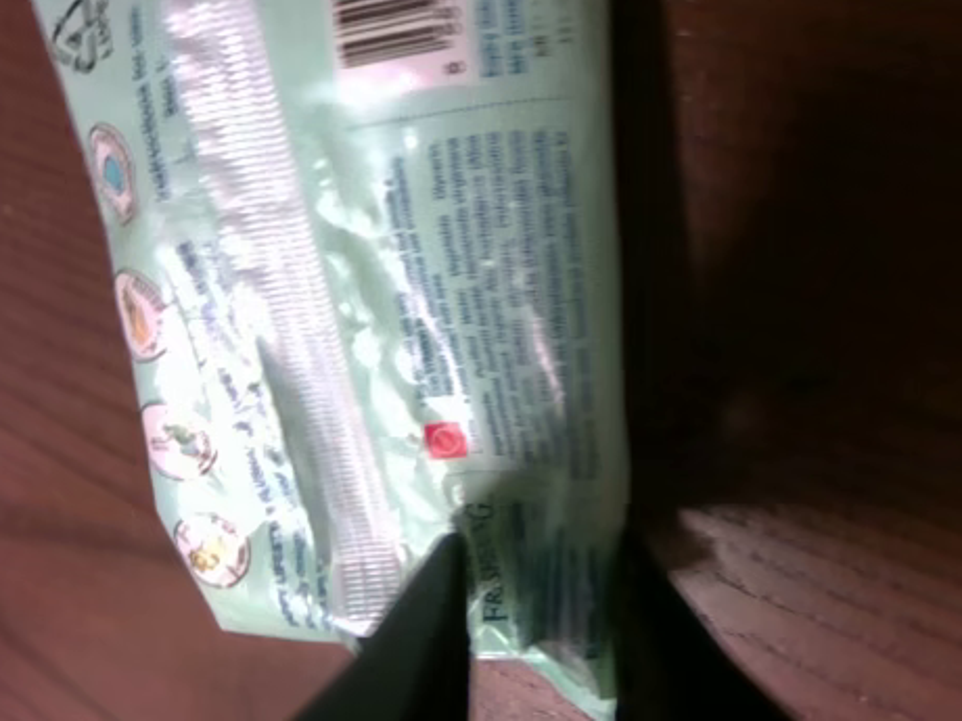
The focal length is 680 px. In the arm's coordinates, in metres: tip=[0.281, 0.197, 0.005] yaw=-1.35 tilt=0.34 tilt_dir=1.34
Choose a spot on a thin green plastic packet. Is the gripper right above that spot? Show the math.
Thin green plastic packet: at (346, 124)
Spot straight below the gripper: (525, 590)
Error right in the picture ~ -0.019 m
Error up in the picture ~ 0.063 m
Picture right, in the arm's axes = (cos(yaw), sin(yaw)) = (cos(-1.35), sin(-1.35)) = (0.219, -0.976)
Picture up, in the arm's axes = (-sin(yaw), cos(yaw)) = (0.976, 0.219)
Move = error right * picture right + error up * picture up = -0.019 * (0.219, -0.976) + 0.063 * (0.976, 0.219) = (0.057, 0.032) m
Goal = tip + move = (0.281, 0.197) + (0.057, 0.032) = (0.338, 0.229) m
Length of the move = sqrt(0.057**2 + 0.032**2) = 0.065 m
Lined up (within 0.02 m)? 0.065 >= 0.02, so no
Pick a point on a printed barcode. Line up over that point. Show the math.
Printed barcode: at (396, 3)
Spot straight below the gripper: (525, 590)
Error right in the picture ~ -0.012 m
Error up in the picture ~ 0.074 m
Picture right, in the arm's axes = (cos(yaw), sin(yaw)) = (cos(-1.35), sin(-1.35)) = (0.219, -0.976)
Picture up, in the arm's axes = (-sin(yaw), cos(yaw)) = (0.976, 0.219)
Move = error right * picture right + error up * picture up = -0.012 * (0.219, -0.976) + 0.074 * (0.976, 0.219) = (0.070, 0.028) m
Goal = tip + move = (0.281, 0.197) + (0.070, 0.028) = (0.351, 0.225) m
Length of the move = sqrt(0.070**2 + 0.028**2) = 0.075 m
Lined up already (within 0.02 m)? 0.075 >= 0.02, so no
